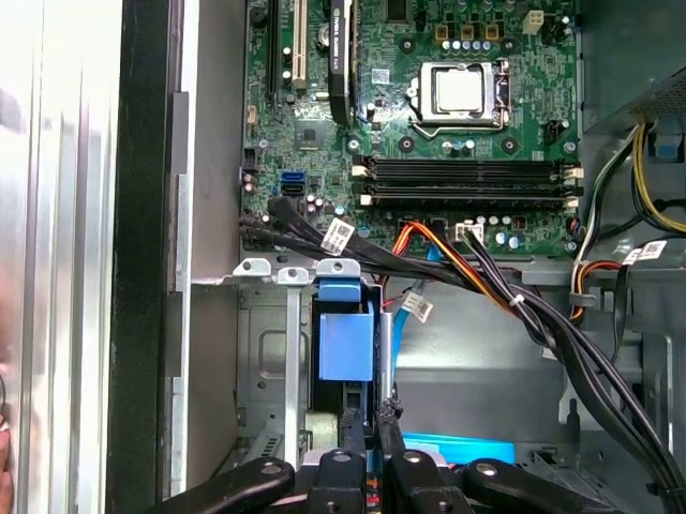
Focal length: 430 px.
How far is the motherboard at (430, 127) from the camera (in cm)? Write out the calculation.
Physical span ≈ 24.3 cm
Edges: (244, 127), (577, 127)
Apparent span = 577 − 244 = 333 px
Distance = focal length × physical span ÷ apparent span = 430 × 24.3 ÷ 333 = 31.4 cm
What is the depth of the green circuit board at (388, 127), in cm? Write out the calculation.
Physical span ≈ 24.1 cm
Edges: (245, 127), (576, 127)
Apparent span = 576 − 245 = 331 px
Distance = focal length × physical span ÷ apparent span = 430 × 24.1 ÷ 331 = 31.3 cm
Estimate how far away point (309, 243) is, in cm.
25.0
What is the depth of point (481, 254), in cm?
25.9
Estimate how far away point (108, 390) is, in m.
0.15
